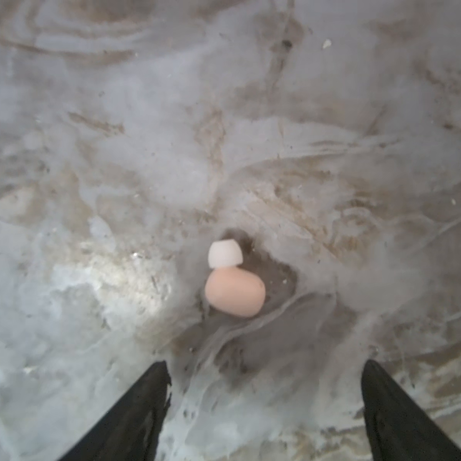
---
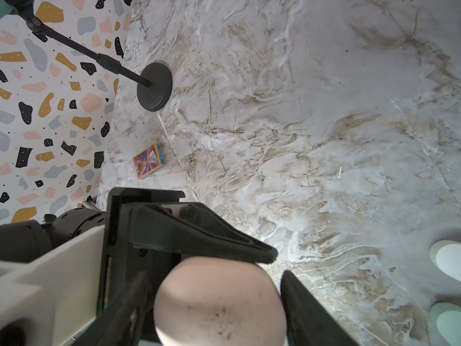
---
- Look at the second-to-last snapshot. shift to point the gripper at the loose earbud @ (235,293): Left 11 mm / up 21 mm.
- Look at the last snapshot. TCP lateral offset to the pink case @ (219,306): Right 3 mm.
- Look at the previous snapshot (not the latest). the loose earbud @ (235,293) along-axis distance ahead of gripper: 17 mm.
